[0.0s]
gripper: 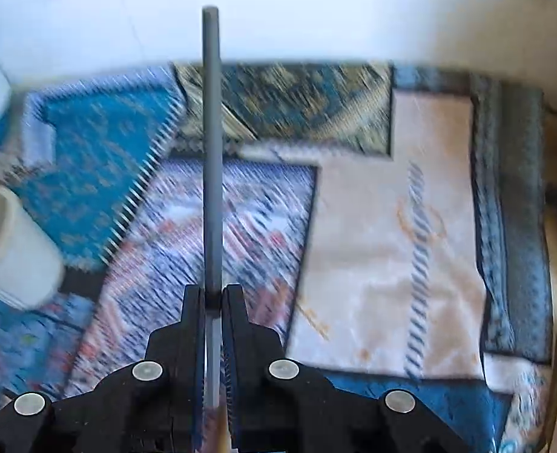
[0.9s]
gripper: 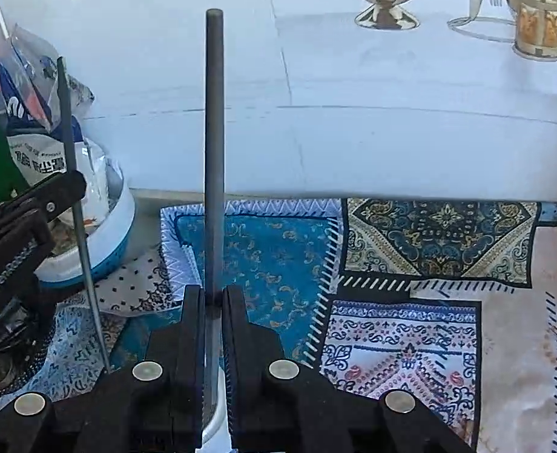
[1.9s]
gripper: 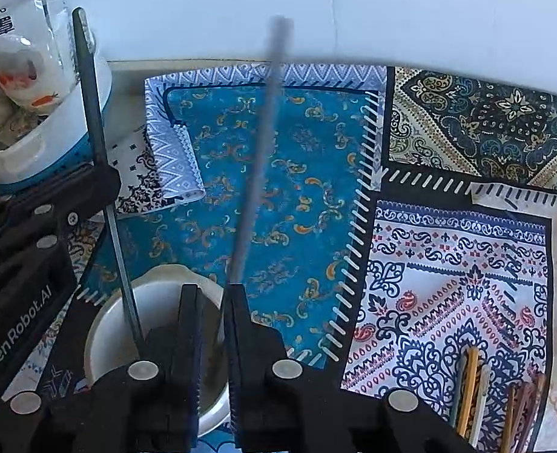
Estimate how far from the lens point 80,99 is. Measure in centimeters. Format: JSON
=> {"estimate_cm": 28.0}
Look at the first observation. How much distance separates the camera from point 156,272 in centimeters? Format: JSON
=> {"estimate_cm": 32.4}
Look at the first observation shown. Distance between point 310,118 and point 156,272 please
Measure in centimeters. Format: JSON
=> {"estimate_cm": 23.6}
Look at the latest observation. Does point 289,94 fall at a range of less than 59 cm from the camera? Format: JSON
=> {"estimate": true}
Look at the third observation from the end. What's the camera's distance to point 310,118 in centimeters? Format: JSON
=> {"estimate_cm": 41.0}
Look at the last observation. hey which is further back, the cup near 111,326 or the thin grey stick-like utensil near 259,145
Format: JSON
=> {"estimate": "thin grey stick-like utensil"}
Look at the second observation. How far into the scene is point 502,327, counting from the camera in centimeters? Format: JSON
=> {"estimate_cm": 34.7}
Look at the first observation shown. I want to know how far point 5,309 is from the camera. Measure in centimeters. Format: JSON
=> {"estimate_cm": 30.3}
